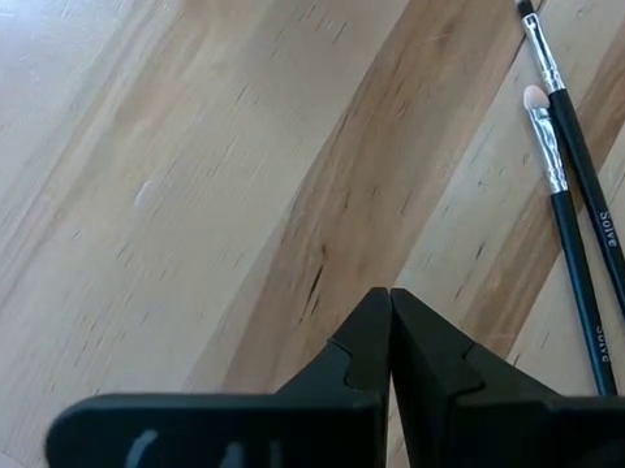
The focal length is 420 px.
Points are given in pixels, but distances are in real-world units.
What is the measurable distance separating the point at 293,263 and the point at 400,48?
84 millimetres

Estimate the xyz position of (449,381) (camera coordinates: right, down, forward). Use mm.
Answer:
(20, 22, 60)

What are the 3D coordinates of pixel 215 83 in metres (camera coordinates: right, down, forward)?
(-0.033, -0.052, 0.152)

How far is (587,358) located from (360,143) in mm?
103

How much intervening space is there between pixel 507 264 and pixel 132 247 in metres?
0.124

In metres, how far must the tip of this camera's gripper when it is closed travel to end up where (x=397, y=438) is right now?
0.050

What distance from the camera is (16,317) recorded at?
146mm

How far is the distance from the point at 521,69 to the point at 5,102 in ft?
0.592

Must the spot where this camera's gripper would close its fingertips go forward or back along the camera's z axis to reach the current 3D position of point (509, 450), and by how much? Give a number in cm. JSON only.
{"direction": "back", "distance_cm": 6.5}

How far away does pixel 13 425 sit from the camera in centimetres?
14.1

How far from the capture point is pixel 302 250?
0.140m

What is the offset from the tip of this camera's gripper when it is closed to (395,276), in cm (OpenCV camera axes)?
(0.6, -0.6, 2.9)

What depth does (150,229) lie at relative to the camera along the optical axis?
0.146 meters

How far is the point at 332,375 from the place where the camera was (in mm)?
62

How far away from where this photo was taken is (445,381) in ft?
0.200

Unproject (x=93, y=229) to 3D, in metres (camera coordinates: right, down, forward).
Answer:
(-0.073, -0.001, 0.148)

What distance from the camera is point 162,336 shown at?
141mm

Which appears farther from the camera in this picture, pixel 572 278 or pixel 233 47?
pixel 233 47

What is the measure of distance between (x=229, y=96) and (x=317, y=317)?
82 mm

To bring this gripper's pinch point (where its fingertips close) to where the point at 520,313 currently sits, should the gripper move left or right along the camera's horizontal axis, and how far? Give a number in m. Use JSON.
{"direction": "right", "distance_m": 0.046}

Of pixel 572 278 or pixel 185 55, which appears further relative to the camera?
pixel 185 55

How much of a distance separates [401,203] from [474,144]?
1.29 inches

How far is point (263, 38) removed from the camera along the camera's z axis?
153mm

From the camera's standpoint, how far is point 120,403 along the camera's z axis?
0.036 metres
